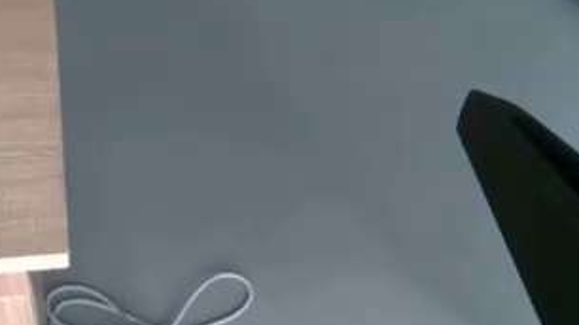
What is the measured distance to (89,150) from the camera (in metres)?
1.168

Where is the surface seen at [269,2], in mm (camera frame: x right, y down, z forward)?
(-52, -379, 1459)

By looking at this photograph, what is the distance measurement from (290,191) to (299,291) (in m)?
0.205

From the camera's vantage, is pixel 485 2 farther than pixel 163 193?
Yes

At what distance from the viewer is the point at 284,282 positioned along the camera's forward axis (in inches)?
47.39

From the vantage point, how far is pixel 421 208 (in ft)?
4.515

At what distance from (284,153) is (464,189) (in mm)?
409

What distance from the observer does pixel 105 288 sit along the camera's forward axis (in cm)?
107.9

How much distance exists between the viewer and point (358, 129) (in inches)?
55.22

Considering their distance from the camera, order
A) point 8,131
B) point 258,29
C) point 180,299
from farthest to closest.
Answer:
point 258,29, point 180,299, point 8,131

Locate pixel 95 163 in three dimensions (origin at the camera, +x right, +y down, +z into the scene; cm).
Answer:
(-38.3, 0.2, 116.2)

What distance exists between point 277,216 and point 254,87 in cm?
29.5

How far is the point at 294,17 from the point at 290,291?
647 millimetres

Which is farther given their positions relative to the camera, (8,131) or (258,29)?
(258,29)

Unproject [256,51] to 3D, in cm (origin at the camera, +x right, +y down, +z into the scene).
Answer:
(-8.0, -25.1, 139.2)

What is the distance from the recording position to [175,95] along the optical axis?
50.35 inches

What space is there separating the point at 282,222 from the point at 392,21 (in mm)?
613

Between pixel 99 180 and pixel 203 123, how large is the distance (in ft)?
0.833

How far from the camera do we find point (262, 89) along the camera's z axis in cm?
135.7

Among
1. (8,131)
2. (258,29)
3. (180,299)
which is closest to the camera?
(8,131)

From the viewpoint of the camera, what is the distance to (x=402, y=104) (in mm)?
1467

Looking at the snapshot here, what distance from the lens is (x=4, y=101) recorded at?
0.419 m

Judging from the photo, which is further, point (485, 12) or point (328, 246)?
point (485, 12)
